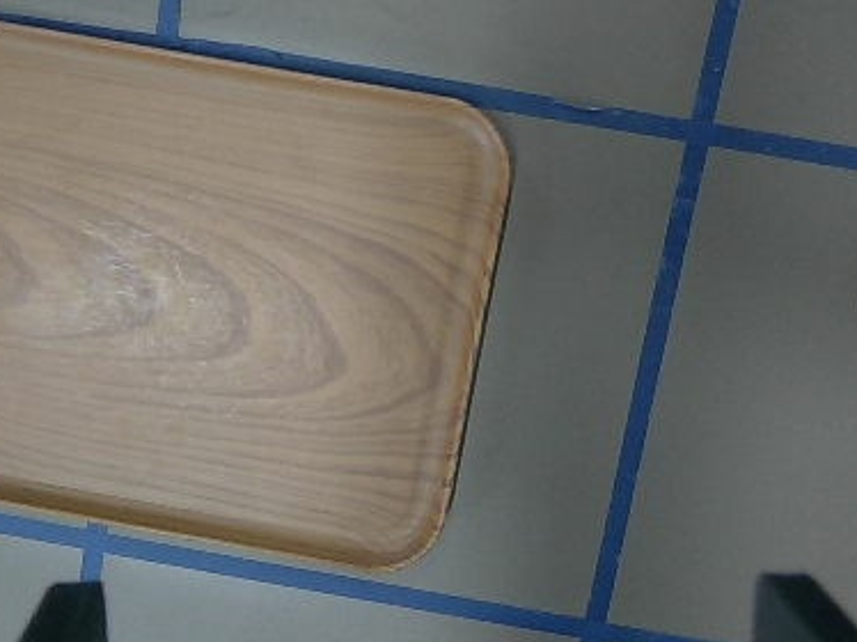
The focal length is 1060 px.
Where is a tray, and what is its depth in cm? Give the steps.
Location: (138, 287)
Endpoints: (104, 520), (183, 56)
Apparent size = √((183 - 104)² + (520 - 56)²) = 471 px
Actual size ≈ 22.4 cm
Depth = focal length · actual size / apparent size = 1060 · 22.4 / 471 = 50.4 cm
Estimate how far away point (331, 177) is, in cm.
48.3
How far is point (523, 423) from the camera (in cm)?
49.5
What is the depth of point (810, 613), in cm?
13.3
